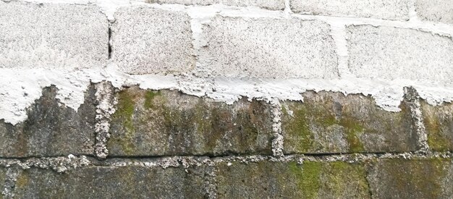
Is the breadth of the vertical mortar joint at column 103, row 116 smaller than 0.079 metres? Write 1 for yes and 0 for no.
1
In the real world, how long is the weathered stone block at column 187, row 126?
Around 0.39 metres, longest side.
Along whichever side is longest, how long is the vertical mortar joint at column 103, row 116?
Probably 0.19 metres.
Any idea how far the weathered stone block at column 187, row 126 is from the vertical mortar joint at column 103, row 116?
It's about 0.21 metres.
